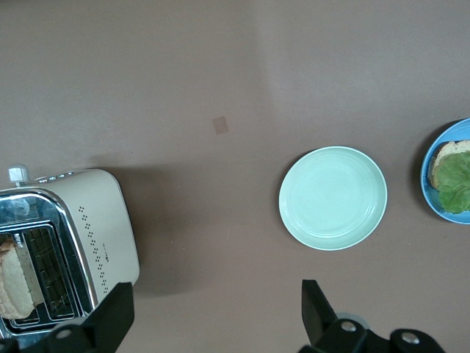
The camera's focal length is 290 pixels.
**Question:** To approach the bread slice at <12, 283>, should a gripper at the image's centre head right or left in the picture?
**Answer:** Left.

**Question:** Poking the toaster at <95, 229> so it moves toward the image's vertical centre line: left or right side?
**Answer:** Left.

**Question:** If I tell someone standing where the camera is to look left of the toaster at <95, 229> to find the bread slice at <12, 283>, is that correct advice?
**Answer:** Yes.

